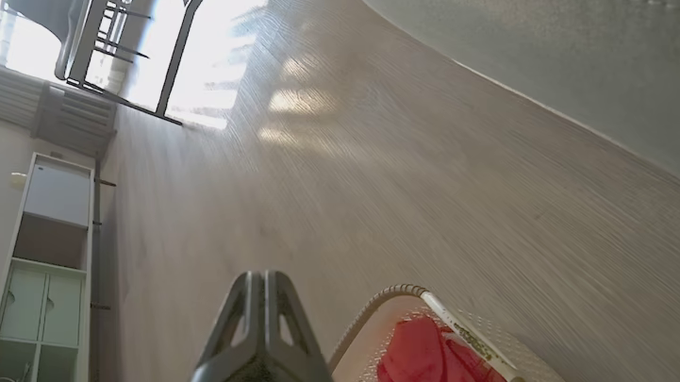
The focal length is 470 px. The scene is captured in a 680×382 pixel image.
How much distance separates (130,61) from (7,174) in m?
1.117

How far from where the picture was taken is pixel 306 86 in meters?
1.045

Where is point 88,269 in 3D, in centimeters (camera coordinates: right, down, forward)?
(-110.3, 34.4, 188.6)

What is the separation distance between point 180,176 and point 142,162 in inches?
25.95

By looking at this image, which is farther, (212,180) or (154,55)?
(154,55)

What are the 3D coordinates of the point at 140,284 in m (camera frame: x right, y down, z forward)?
(-0.784, 0.368, 1.722)

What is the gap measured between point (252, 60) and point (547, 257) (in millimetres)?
1045

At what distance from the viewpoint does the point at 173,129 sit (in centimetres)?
185.0

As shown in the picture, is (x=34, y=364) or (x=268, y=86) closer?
(x=268, y=86)

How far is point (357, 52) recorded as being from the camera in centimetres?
91.6

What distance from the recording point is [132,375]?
5.057 feet

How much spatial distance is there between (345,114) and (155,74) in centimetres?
187.2

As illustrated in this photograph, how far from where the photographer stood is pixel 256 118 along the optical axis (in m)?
1.228

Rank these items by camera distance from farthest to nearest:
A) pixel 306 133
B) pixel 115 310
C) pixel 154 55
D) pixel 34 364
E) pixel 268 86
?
1. pixel 154 55
2. pixel 115 310
3. pixel 34 364
4. pixel 268 86
5. pixel 306 133

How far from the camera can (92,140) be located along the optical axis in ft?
10.135

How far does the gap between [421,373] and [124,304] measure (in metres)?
1.694

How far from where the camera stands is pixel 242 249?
3.601ft

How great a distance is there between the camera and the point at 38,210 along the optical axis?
1.987m

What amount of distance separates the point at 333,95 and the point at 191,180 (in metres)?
0.764

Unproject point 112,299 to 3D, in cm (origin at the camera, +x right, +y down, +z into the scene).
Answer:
(-105.2, 50.5, 200.8)

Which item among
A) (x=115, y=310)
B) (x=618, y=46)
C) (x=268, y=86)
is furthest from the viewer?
(x=115, y=310)

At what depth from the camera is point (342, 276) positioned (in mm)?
784

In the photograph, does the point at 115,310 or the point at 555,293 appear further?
the point at 115,310
